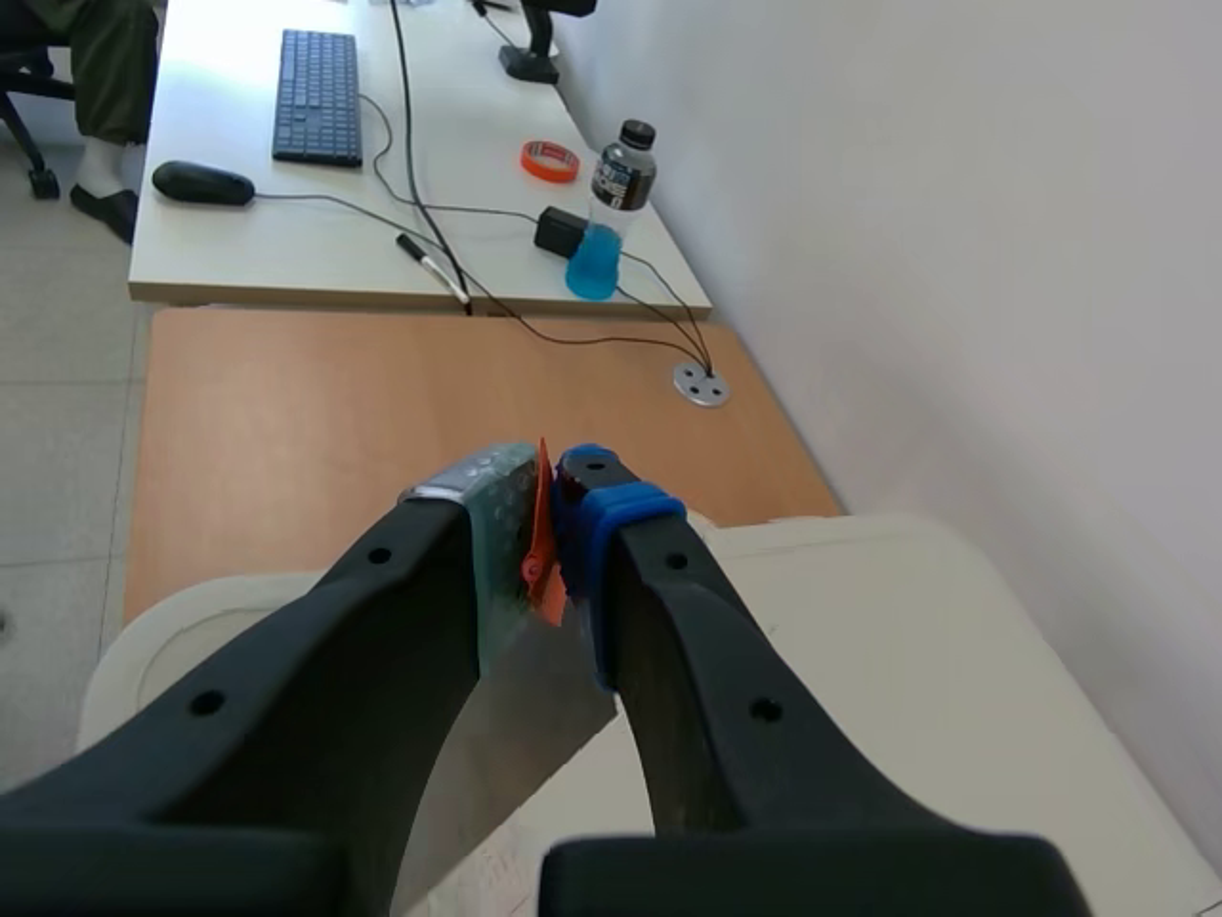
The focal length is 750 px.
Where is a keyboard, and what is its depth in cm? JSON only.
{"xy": [319, 92], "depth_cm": 107.7}
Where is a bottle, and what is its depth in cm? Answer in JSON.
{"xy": [621, 170], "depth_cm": 83.9}
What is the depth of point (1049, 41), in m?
0.604
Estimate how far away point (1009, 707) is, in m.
0.446
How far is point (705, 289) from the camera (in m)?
1.088
